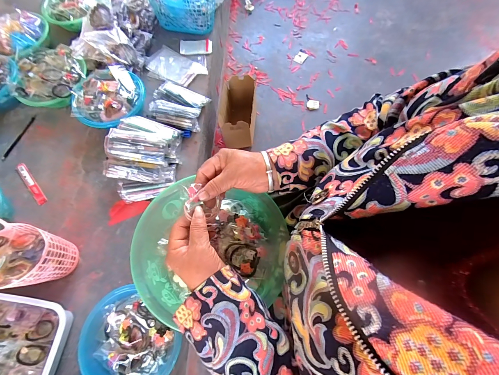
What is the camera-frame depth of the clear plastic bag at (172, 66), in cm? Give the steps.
Edge pixels: (158, 50), (207, 74)
Real size across the view ≈ 20.7 cm
Apparent size = √((207 − 158)² + (74 − 50)²) = 55 px
Focal length ≈ 240 px
Distance from the camera = focal length × real size / apparent size = 240 × 20.7 / 55 = 90.3 cm
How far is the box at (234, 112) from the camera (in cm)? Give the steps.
Edge pixels: (246, 74), (238, 149)
Real size across the view ≈ 29.2 cm
Apparent size = √((246 − 238)² + (149 − 74)²) = 75 px
Distance from the camera = focal length × real size / apparent size = 240 × 29.2 / 75 = 93.4 cm
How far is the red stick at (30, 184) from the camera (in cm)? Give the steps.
Edge pixels: (18, 164), (44, 204)
Real size across the view ≈ 14.7 cm
Apparent size = √((44 − 18)² + (204 − 164)²) = 48 px
Distance from the camera = focal length × real size / apparent size = 240 × 14.7 / 48 = 73.5 cm
